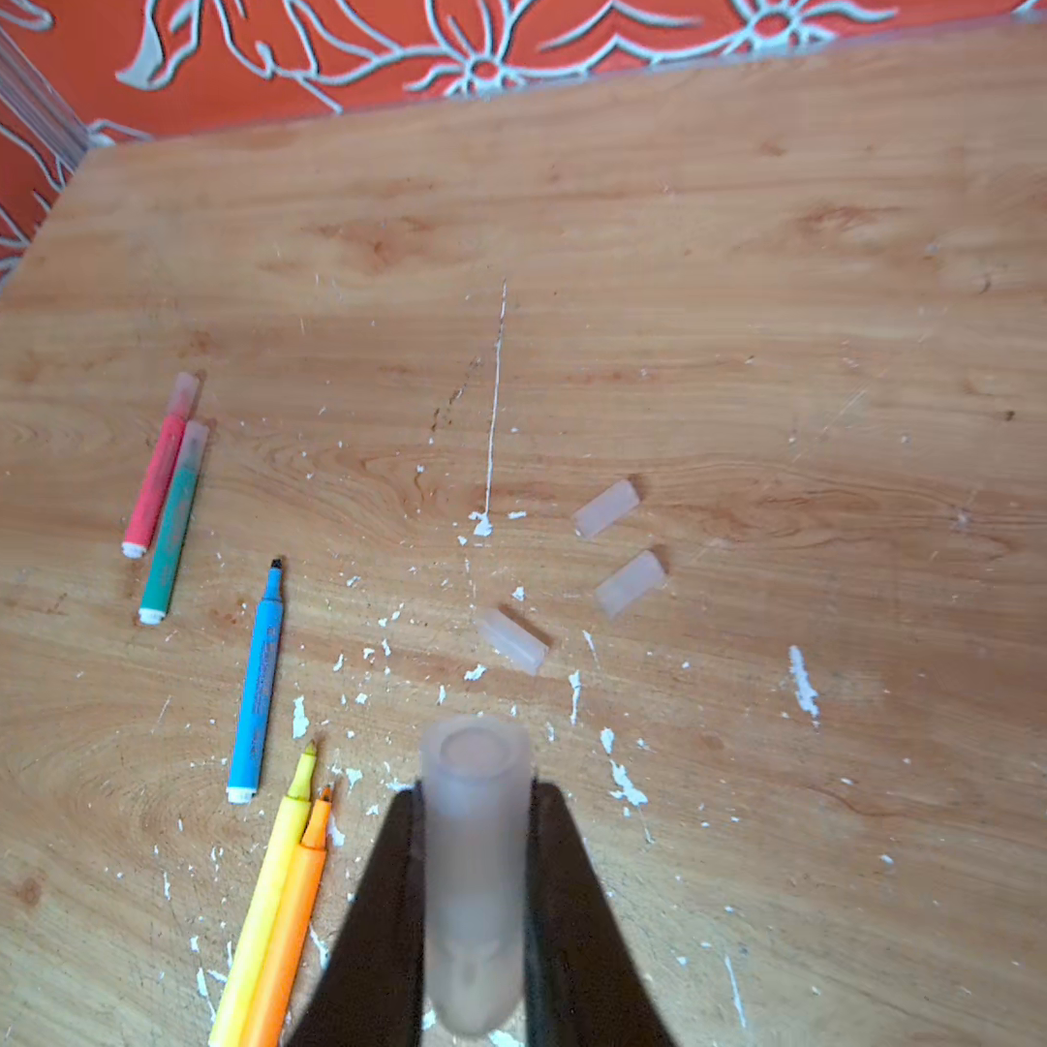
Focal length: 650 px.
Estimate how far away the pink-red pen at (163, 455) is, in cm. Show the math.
Actual size ≈ 13.7 cm
Endpoints: (131, 557), (189, 374)
Size in the image = √((189 − 131)² + (557 − 374)²) = 192 px
Distance = focal length × actual size ÷ size in the image = 650 × 13.7 ÷ 192 = 46.4 cm
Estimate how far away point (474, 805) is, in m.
0.085
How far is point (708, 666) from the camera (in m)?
0.307
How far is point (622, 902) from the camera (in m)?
0.276
